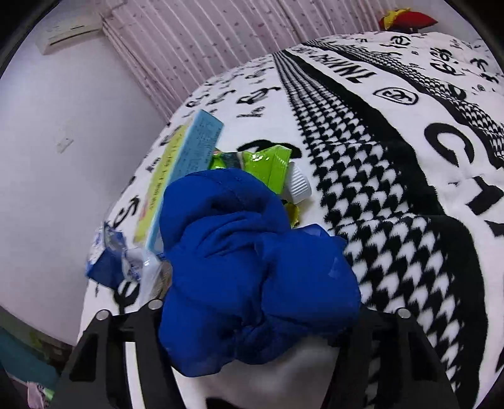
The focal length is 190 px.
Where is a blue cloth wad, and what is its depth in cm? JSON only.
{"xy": [252, 271], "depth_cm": 7.2}
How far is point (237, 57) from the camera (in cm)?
144.5
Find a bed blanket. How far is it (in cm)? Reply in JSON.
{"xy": [394, 176], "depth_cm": 12.3}
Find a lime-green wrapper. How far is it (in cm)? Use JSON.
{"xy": [265, 164], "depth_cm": 13.1}
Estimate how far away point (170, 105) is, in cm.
185.1
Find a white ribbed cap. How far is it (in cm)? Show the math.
Position in the image: (298, 184)
Edge pixels: (295, 204), (301, 169)
Apparent size = sqrt((301 - 295)^2 + (204 - 169)^2) = 36 px
Actual size ≈ 2.7 cm
Depth = focal length * actual size / apparent size = 190 * 2.7 / 36 = 14.2 cm
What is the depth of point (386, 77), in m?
0.213
